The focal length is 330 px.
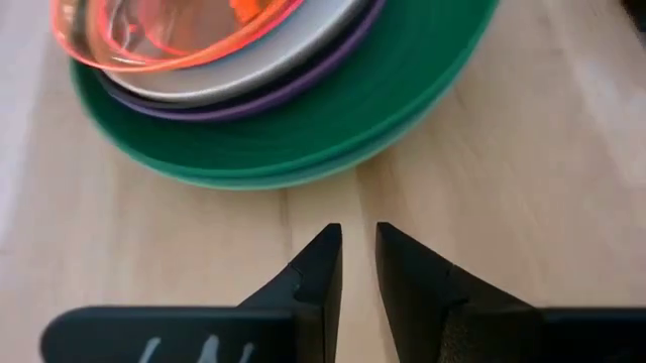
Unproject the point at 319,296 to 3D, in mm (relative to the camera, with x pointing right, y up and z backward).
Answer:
(-1, -21, -62)

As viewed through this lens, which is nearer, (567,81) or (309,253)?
(309,253)

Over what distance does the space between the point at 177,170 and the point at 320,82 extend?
0.280ft

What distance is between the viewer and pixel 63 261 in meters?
0.208

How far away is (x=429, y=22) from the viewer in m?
0.164

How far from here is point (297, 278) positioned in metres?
0.067

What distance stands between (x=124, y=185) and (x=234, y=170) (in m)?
0.116

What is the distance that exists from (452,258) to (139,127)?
0.623 feet

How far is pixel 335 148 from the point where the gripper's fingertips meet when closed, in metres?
0.051

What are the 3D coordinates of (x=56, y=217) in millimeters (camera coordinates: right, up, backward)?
(-183, -22, -219)

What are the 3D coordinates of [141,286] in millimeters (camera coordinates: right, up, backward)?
(-112, -62, -197)

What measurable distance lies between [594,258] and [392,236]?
0.520 ft

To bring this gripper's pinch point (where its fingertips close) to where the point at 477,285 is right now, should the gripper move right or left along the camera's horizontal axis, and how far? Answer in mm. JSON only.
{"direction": "right", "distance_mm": 20}

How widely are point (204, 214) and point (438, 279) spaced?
174 mm

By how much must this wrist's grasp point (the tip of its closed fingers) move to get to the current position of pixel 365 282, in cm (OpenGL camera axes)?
(1.3, -3.7, -7.6)

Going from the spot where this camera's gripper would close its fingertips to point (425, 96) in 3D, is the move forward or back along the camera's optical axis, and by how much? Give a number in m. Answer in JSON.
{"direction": "forward", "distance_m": 0.038}

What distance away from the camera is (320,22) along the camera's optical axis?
6.09 inches

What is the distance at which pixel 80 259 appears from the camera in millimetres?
207

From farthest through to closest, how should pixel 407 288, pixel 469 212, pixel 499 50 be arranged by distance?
pixel 499 50, pixel 469 212, pixel 407 288

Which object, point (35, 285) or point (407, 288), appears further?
point (35, 285)

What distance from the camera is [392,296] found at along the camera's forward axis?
0.087 meters

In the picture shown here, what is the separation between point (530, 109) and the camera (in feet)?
0.690

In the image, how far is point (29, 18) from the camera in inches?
10.92

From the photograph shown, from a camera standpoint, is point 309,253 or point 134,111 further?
point 134,111

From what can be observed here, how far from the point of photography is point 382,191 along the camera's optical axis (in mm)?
203

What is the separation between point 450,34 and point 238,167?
0.397 feet

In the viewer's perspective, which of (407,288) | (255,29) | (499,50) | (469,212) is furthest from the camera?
(499,50)
